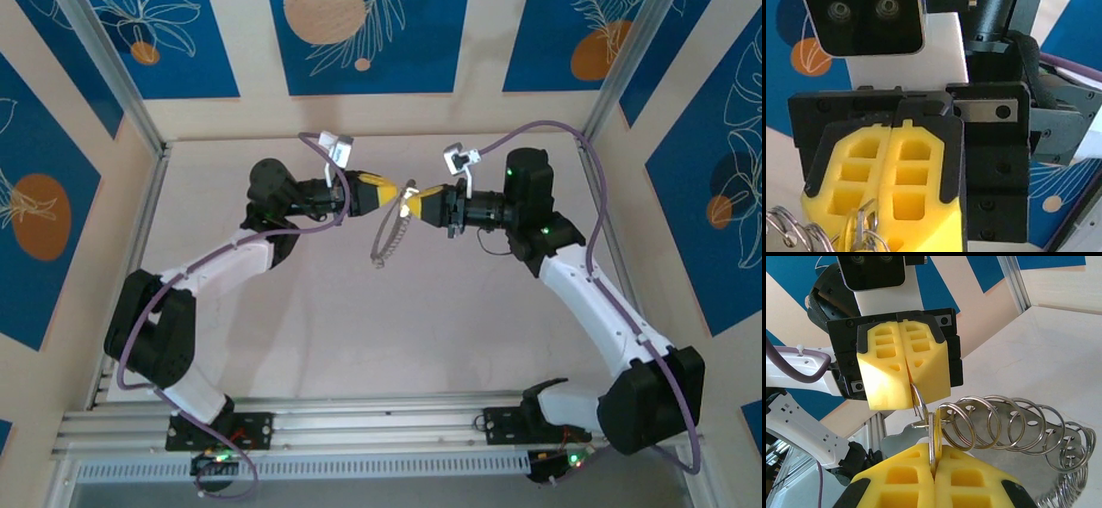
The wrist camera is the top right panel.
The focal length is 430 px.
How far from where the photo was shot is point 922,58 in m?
0.184

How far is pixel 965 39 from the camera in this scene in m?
0.239

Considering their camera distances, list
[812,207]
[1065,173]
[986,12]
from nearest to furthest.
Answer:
[812,207] → [986,12] → [1065,173]

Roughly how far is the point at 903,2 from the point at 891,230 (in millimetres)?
79

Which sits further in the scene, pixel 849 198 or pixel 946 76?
pixel 946 76

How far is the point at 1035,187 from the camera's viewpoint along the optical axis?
803mm

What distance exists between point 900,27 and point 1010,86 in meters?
0.053

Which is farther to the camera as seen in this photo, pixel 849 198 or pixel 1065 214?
pixel 1065 214

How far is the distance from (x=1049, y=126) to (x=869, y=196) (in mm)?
166

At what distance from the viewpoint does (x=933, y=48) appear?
7.14 inches

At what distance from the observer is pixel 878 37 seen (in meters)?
0.163

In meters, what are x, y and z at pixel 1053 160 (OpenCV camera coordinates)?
(0.079, 0.023, 0.304)

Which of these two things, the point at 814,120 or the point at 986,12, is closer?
the point at 814,120

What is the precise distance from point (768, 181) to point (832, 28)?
594 mm

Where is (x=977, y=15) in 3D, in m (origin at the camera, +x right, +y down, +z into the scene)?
(0.023, -0.059, 0.234)

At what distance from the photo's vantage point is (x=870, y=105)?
177 mm

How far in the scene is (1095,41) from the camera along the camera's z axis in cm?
72.7

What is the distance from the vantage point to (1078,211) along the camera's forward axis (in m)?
0.826

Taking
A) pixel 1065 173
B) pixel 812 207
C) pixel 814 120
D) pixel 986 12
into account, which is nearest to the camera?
pixel 812 207

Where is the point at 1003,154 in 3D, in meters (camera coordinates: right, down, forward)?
(0.028, 0.012, 0.184)

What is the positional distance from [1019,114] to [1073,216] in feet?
2.303

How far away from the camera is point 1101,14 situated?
71.3 cm
